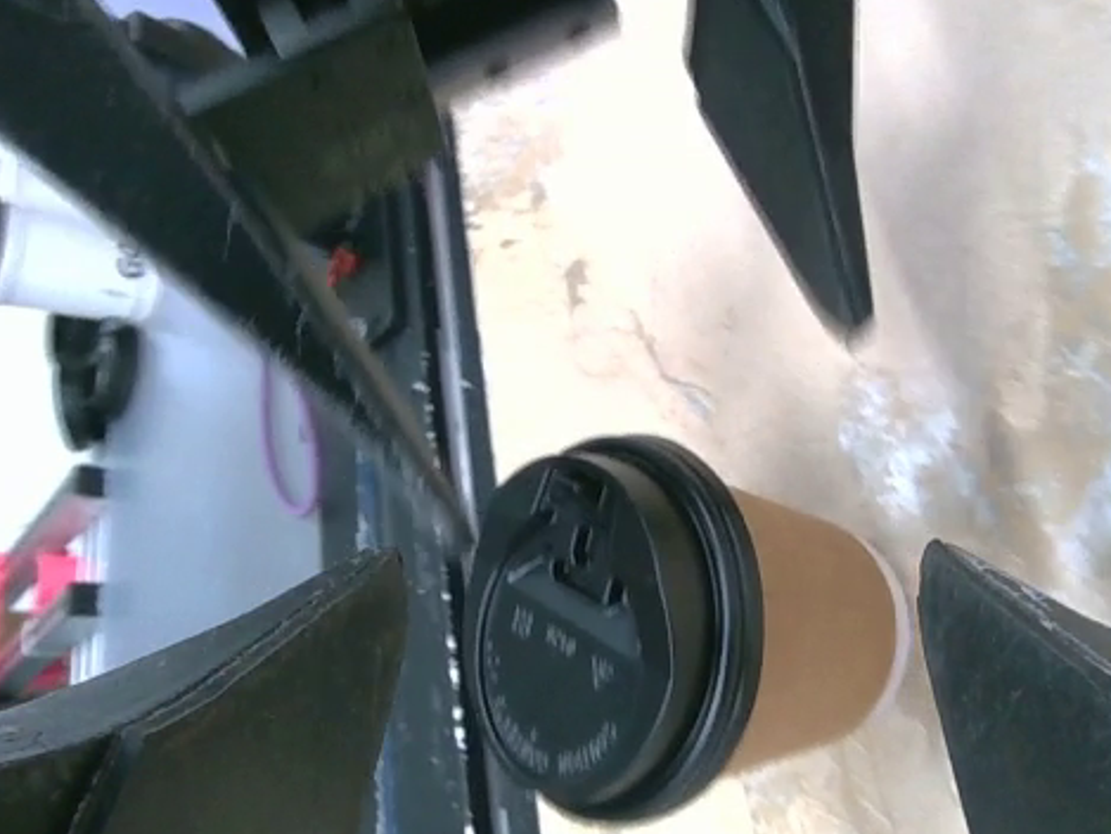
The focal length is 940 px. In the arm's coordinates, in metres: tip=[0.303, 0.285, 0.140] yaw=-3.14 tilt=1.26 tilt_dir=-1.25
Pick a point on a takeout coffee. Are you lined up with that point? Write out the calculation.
Takeout coffee: pixel (683, 629)
Going straight down, the gripper lands at: (1019, 614)
Error right in the picture ~ -0.024 m
Error up in the picture ~ -0.008 m
Picture right, in the arm's axes = (cos(yaw), sin(yaw)) = (cos(-3.14), sin(-3.14)) = (-1.000, -0.002)
Picture up, in the arm's axes = (-sin(yaw), cos(yaw)) = (0.002, -1.000)
Move = error right * picture right + error up * picture up = -0.024 * (-1.000, -0.002) + (-0.008) * (0.002, -1.000) = (0.024, 0.008) m
New position = tip + move = (0.303, 0.285) + (0.024, 0.008) = (0.327, 0.293) m
Distance to move = sqrt(0.024**2 + 0.008**2) = 0.025 m
Lined up (within 0.02 m)? 0.025 >= 0.02, so no
